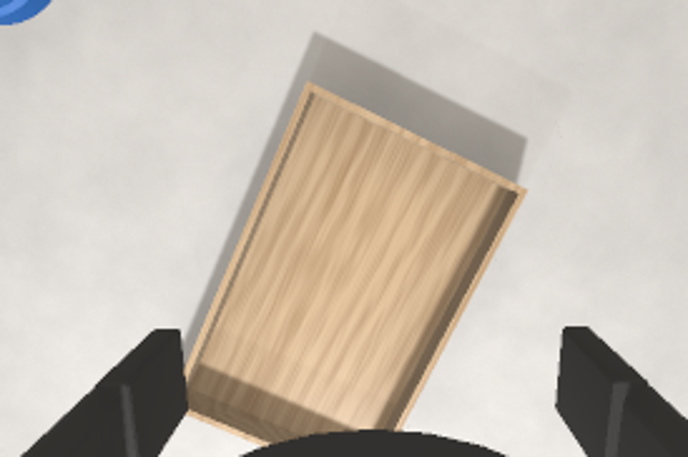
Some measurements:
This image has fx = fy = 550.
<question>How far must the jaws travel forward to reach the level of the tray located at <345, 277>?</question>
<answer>Roughly 20.9 cm</answer>
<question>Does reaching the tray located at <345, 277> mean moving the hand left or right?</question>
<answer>Left</answer>
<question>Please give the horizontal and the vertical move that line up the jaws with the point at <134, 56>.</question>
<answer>Left by 14.5 cm, then up by 11.0 cm</answer>
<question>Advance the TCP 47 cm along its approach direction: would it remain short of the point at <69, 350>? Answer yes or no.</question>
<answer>No</answer>
